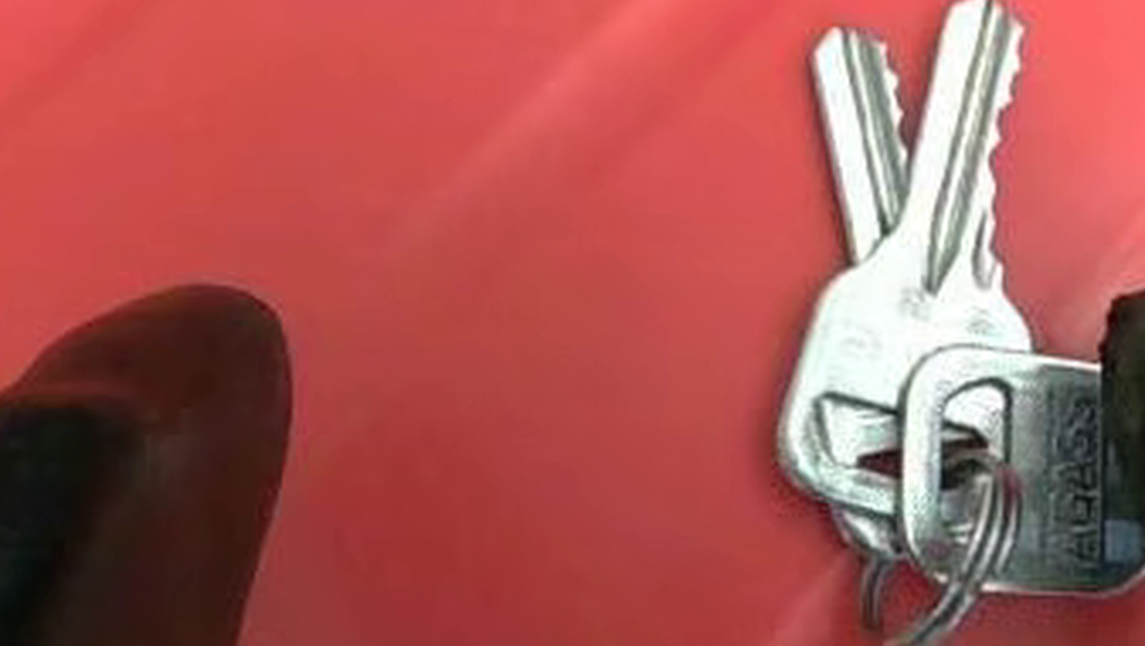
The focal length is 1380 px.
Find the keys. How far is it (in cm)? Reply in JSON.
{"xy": [919, 328], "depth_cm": 10.5}
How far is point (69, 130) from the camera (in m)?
0.121
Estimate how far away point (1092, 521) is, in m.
0.102
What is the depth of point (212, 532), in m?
0.080
